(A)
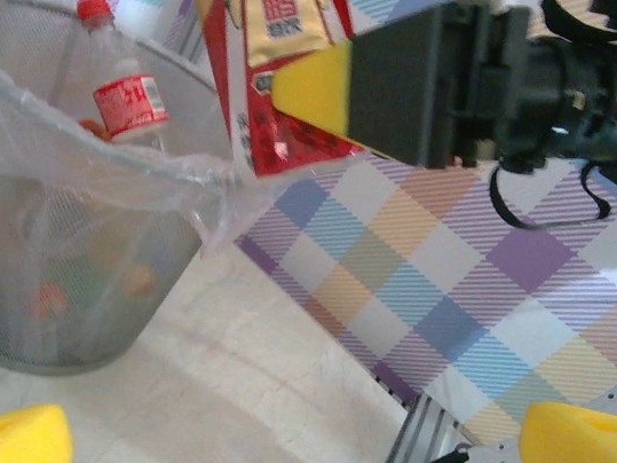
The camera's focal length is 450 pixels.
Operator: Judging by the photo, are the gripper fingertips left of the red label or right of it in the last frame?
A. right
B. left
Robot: A. right
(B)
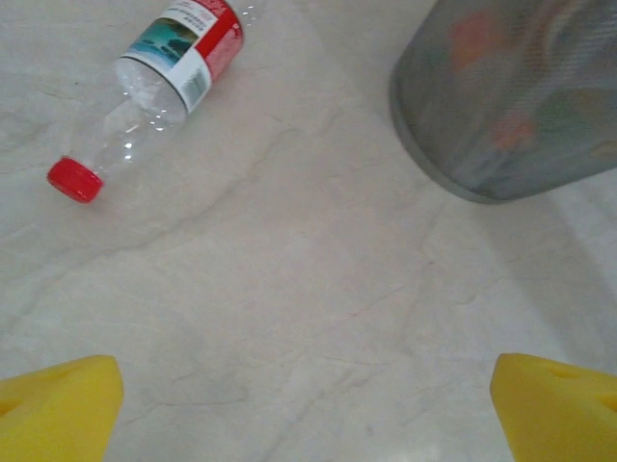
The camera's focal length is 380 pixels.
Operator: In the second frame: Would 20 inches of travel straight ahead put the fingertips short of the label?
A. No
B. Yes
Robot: A. No
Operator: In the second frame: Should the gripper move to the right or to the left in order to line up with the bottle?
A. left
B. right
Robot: A. left
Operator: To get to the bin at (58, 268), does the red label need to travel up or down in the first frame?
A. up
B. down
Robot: B. down
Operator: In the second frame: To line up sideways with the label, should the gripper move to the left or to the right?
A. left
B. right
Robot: A. left
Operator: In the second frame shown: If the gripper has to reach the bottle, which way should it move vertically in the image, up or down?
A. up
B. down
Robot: A. up
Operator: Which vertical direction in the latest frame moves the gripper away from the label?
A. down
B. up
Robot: A. down
